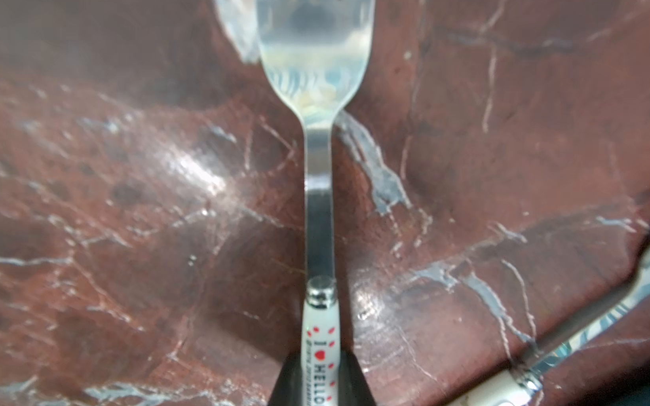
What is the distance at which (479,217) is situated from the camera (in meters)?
0.074

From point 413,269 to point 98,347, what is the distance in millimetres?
107

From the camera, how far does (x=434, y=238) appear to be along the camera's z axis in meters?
0.076

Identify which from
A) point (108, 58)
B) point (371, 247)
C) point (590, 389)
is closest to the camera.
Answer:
point (108, 58)

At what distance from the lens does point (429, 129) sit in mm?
65

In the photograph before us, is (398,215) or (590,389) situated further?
(590,389)

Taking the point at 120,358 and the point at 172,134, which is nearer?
the point at 172,134

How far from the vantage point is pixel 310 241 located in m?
0.071

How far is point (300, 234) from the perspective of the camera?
0.243ft

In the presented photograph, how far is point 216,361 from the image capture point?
92mm

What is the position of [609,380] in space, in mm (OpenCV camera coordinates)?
(110, 65, 103)

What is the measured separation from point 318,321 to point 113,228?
2.41 inches

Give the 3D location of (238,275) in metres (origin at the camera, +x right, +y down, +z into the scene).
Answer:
(-0.026, 0.020, 0.078)

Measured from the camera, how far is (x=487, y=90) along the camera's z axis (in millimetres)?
62

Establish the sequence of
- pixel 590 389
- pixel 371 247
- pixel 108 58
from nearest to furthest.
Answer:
pixel 108 58, pixel 371 247, pixel 590 389

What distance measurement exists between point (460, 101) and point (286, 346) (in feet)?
0.282

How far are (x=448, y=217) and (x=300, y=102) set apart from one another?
4.9 centimetres

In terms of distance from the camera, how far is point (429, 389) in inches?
4.01

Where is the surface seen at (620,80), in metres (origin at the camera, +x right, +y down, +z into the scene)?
(0.067, -0.026, 0.063)

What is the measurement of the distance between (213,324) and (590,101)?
0.117m

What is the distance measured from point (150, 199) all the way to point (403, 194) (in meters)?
0.066

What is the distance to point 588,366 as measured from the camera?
100mm

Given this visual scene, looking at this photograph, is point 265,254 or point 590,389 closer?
point 265,254
